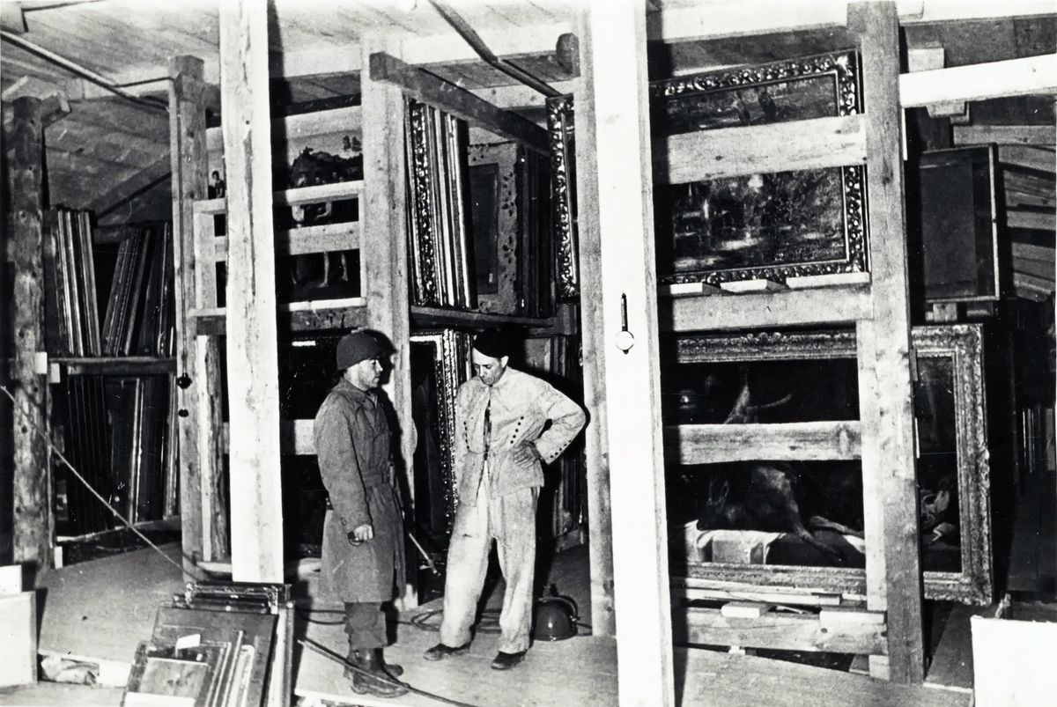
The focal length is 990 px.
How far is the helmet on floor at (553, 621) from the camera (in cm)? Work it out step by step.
Opposite edges: (555, 596), (555, 641)
Physical size ≈ 25.0 cm
Apparent size = 641 − 596 = 45 px
Distance = focal length × physical size / apparent size = 990 × 25.0 / 45 = 550.0 cm
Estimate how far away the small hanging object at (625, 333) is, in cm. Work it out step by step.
Opposite edges: (625, 293), (625, 354)
Physical size ≈ 23.0 cm
Apparent size = 354 − 293 = 61 px
Distance = focal length × physical size / apparent size = 990 × 23.0 / 61 = 373.3 cm
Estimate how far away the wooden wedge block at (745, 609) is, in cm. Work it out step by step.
Opposite edges: (720, 610), (769, 611)
Physical size ≈ 26.7 cm
Apparent size = √((769 − 720)² + (611 − 610)²) = 49 px
Distance = focal length × physical size / apparent size = 990 × 26.7 / 49 = 539.4 cm
